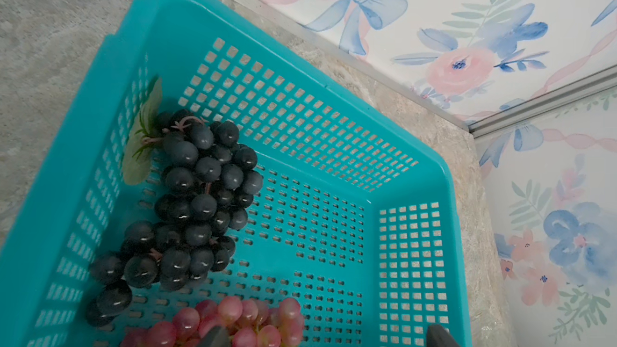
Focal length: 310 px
**Question:** From the wrist camera, does the teal basket at x=349, y=238 show up left or right of the gripper?
**Answer:** Right.

